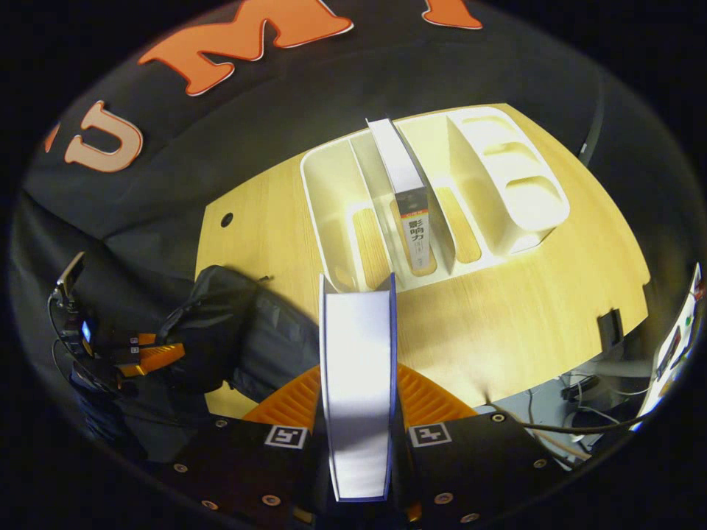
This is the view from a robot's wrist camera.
1. Could you estimate how far the white divided rack near (x=337, y=191) is from the camera?
0.429 m.
2. Next, the distance between the wooden table near (x=543, y=309) and the point at (x=241, y=262).
0.678 m.
3. Which is nearer to the camera, would you say: the point at (x=455, y=171) or the wooden table near (x=543, y=309)?
The wooden table near (x=543, y=309).
4. How far is the white divided rack near (x=337, y=191) to the point at (x=378, y=102)?
0.328 m.
